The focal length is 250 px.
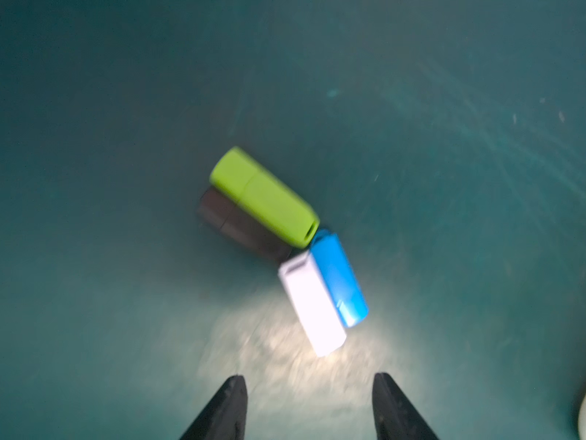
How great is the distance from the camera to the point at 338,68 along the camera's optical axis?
134mm

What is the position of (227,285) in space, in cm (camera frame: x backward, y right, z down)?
(-14.2, -3.6, 3.5)

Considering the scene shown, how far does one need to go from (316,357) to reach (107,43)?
0.19 m

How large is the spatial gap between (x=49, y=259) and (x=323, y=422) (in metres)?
0.18

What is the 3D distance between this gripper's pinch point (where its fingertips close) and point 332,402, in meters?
0.09

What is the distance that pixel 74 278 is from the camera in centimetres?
13.6

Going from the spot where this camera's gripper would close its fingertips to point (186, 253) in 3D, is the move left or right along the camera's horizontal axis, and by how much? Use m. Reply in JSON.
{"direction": "left", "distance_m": 0.065}

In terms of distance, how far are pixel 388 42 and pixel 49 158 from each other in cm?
18.1

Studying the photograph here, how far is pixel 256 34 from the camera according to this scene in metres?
0.13

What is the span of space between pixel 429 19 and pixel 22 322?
0.867 ft

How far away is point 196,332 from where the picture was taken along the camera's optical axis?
0.14m

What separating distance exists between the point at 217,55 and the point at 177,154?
51 mm

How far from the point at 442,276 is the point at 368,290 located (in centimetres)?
5.1

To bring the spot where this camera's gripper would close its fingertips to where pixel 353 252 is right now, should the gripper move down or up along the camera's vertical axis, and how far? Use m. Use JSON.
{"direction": "up", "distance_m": 0.035}

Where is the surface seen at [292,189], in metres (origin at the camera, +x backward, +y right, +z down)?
(-0.139, 0.000, -0.015)

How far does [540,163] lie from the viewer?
0.487 feet

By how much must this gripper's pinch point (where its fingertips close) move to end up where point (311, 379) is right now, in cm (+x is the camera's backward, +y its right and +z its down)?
(-5.8, 0.4, 4.0)

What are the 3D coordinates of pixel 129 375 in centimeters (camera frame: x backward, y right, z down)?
(-14.3, -9.1, 8.2)

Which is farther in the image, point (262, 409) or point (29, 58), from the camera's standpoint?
point (262, 409)

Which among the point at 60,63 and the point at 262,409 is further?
the point at 262,409

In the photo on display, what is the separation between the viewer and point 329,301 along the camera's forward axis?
13.9 centimetres

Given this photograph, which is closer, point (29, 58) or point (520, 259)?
point (29, 58)

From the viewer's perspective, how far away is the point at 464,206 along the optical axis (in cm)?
14.7

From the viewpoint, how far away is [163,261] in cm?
13.8

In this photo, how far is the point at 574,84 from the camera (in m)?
0.14
